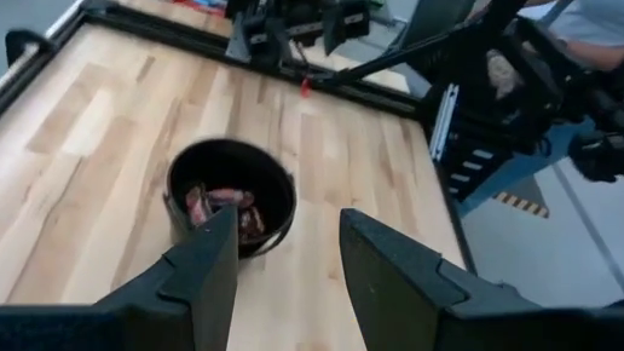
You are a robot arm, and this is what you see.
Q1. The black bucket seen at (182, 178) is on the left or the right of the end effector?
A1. left

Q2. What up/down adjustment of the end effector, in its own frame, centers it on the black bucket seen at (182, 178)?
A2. 12.7 centimeters down

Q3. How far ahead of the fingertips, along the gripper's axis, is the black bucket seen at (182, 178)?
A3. 33.0 centimeters

